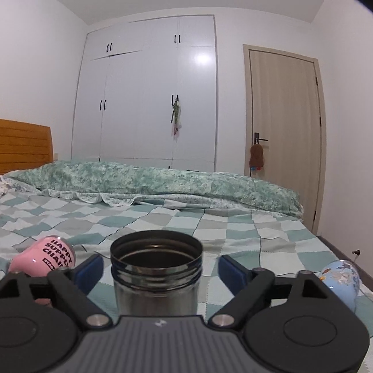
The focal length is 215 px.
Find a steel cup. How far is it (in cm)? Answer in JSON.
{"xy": [156, 275], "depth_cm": 10.7}
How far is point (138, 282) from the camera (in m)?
0.109
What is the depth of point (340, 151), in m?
1.472
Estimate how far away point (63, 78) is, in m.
2.053
